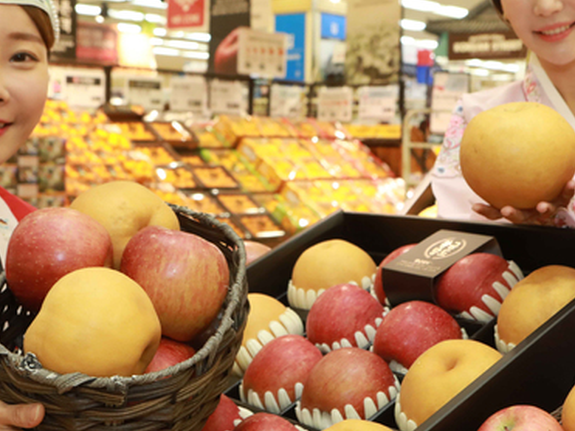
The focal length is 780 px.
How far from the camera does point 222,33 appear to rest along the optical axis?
931cm

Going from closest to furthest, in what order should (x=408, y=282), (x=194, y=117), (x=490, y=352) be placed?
1. (x=490, y=352)
2. (x=408, y=282)
3. (x=194, y=117)

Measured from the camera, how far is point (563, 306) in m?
1.31

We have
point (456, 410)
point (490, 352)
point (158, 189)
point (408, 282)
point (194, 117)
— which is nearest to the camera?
point (456, 410)

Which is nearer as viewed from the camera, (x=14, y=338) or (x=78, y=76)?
(x=14, y=338)

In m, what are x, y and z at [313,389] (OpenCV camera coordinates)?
(0.05, 0.30, 1.36)

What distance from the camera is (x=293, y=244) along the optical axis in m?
1.95

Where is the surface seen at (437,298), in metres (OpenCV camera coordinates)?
(0.31, 0.17, 1.59)

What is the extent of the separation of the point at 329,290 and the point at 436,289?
0.73ft

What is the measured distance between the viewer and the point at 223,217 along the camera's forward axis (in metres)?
5.90

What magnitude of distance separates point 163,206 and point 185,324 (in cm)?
27

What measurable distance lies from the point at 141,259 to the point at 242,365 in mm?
448

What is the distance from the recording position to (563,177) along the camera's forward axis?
1.50 meters

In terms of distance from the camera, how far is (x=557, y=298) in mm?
1327

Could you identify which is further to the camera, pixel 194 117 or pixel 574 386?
pixel 194 117

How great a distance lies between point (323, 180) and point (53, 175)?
234cm

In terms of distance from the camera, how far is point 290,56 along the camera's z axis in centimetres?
1512

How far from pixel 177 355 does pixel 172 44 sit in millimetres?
20713

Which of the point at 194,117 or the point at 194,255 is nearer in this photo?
the point at 194,255

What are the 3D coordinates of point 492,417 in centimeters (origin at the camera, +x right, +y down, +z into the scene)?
(29, 28, 108)

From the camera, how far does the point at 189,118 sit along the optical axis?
687 centimetres

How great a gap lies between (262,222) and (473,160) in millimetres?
4550

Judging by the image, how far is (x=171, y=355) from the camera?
118cm
